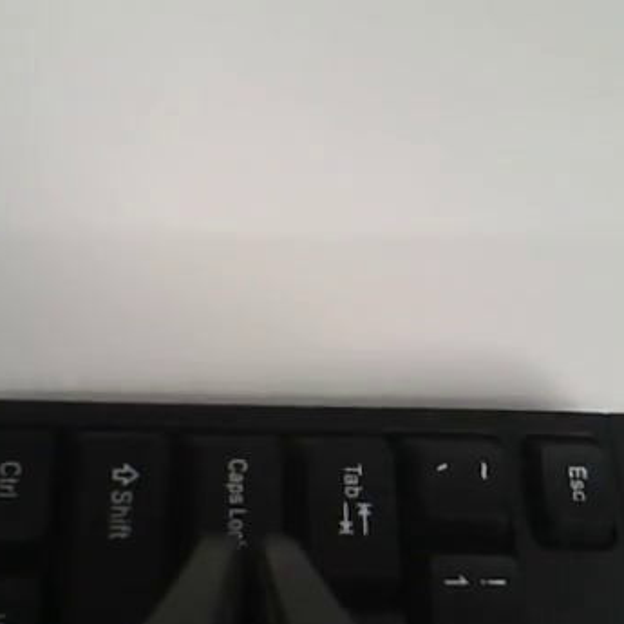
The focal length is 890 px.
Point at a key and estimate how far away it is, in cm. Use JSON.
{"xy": [351, 501], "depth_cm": 14.8}
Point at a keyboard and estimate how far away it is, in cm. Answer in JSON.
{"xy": [503, 550], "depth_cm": 14.7}
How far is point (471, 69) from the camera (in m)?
0.213
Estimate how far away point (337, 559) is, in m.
0.143
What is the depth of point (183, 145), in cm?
19.8
